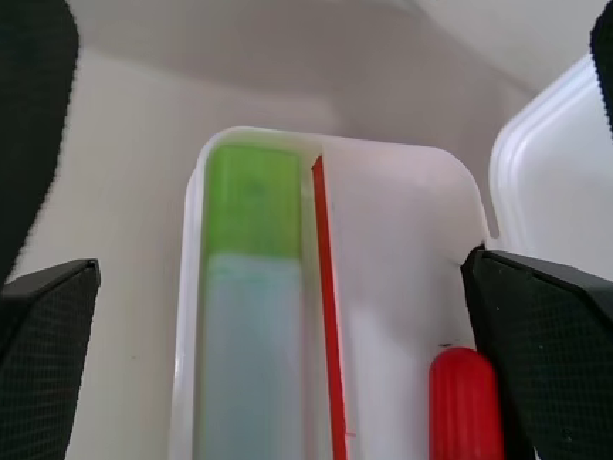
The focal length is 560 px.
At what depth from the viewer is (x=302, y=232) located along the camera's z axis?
164mm

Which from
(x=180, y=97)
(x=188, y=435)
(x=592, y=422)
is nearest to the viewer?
(x=592, y=422)

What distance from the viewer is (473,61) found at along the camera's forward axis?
22.0 cm

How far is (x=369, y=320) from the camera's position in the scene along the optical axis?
0.512ft

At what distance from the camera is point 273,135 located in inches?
6.89

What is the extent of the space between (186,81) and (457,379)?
0.124m

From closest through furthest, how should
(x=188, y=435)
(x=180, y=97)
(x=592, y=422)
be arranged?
(x=592, y=422) < (x=188, y=435) < (x=180, y=97)

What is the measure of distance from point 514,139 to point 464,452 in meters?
0.091

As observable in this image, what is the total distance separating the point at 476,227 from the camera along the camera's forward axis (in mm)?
175

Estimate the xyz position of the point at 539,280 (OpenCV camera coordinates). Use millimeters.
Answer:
(34, 7, 86)

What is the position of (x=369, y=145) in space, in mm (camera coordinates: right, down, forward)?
(20, -27, 181)

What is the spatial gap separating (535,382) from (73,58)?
0.261ft

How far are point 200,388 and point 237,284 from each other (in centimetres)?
3.0

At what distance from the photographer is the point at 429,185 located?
178 millimetres

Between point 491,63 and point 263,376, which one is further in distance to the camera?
point 491,63

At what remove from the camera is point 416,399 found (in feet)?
0.486

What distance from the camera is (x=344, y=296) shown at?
6.21 inches

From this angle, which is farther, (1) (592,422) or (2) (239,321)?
(2) (239,321)

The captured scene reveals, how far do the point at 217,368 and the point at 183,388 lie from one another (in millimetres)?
10

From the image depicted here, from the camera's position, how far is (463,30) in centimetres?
22.8

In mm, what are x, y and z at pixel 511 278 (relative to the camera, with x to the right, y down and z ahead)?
(33, 8, 95)

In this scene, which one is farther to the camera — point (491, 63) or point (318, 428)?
point (491, 63)

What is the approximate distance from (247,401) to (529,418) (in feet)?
0.235
